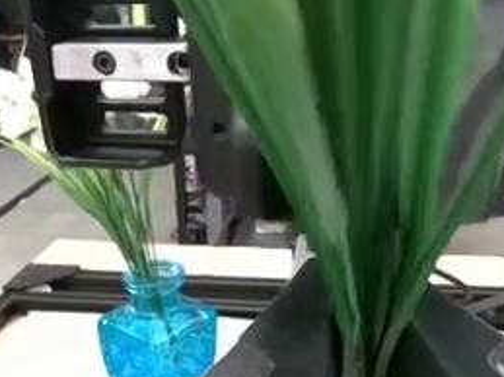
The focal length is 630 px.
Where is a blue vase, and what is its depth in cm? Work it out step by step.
Location: (160, 331)
Opposite edges: (108, 368), (195, 303)
Span in pixels = √((195 − 108)² + (368 − 303)²) = 109 px
Physical span ≈ 8.1 cm
Distance = focal length × physical span ÷ span in pixels = 630 × 8.1 ÷ 109 = 46.8 cm
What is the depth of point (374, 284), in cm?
8.6
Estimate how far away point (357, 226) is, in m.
0.082
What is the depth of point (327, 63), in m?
0.075
